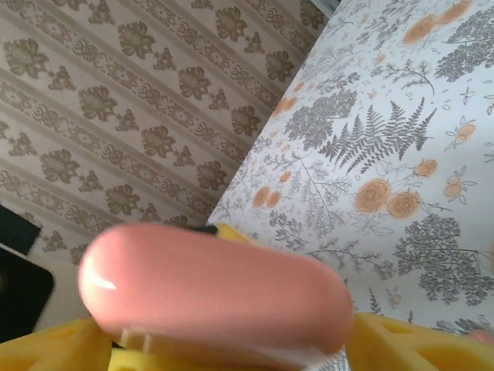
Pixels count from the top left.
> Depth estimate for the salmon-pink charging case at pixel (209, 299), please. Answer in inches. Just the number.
2.5
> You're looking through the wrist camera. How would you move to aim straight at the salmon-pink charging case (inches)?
0.2 to the left / 1.1 up
